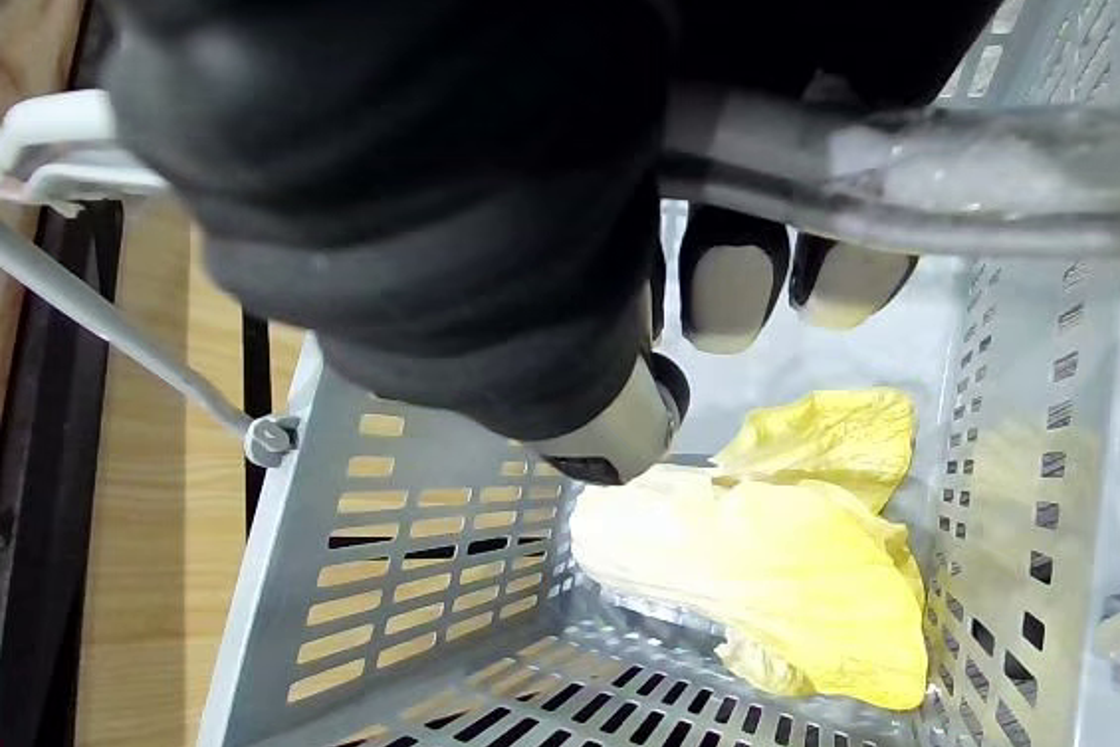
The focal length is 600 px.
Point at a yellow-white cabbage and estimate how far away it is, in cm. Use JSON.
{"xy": [793, 567], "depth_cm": 29.6}
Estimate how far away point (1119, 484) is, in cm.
12.8
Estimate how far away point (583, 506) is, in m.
0.355
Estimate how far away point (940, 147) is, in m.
0.061
